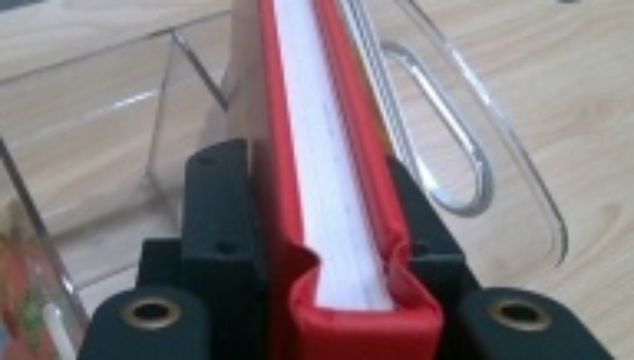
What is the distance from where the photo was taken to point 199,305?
0.076 m

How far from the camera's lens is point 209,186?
10.0 centimetres

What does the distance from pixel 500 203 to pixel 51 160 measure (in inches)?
8.89

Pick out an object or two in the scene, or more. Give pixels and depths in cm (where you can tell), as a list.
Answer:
- red book (328, 193): 8.3 cm
- clear acrylic book holder (80, 156)

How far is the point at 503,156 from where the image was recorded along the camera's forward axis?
271mm

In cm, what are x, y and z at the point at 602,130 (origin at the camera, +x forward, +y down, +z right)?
(49.0, -3.2, 18.1)

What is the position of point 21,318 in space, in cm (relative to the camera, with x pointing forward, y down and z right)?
(28.7, 5.8, -12.4)

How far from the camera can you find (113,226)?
1.179ft

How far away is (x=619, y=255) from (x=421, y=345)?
41.4 cm

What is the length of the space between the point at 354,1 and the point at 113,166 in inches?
6.34

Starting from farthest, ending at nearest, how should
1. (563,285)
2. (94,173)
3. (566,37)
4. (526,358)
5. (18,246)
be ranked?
(566,37) → (563,285) → (94,173) → (18,246) → (526,358)

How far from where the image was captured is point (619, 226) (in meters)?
0.459

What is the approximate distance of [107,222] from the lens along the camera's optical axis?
1.178 feet

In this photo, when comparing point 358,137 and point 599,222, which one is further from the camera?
point 599,222

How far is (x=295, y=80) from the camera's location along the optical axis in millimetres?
100

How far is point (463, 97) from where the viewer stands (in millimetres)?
276

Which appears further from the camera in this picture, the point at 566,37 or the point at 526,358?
the point at 566,37
